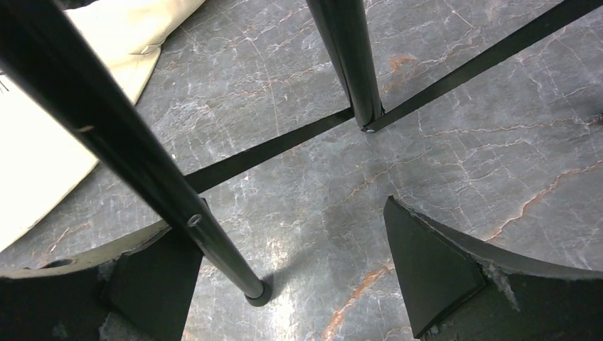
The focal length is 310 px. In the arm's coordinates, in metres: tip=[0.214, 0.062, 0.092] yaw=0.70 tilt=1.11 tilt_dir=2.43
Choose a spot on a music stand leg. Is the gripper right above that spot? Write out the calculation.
Music stand leg: at (142, 152)
Spot straight below the gripper: (333, 215)
Gap right in the picture ~ -0.008 m
Gap up in the picture ~ 0.005 m
Picture right, in the arm's axes = (cos(yaw), sin(yaw)) = (cos(0.70), sin(0.70)) = (0.765, 0.644)
Picture up, in the arm's axes = (-sin(yaw), cos(yaw)) = (-0.644, 0.765)
Move = gap right * picture right + gap up * picture up = -0.008 * (0.765, 0.644) + 0.005 * (-0.644, 0.765) = (-0.009, -0.001) m
New position = tip + move = (0.214, 0.062) + (-0.009, -0.001) = (0.205, 0.061) m
Distance to move = sqrt((-0.009)**2 + (-0.001)**2) = 0.009 m
Lined up (within 0.02 m)? 0.009 < 0.02, so yes
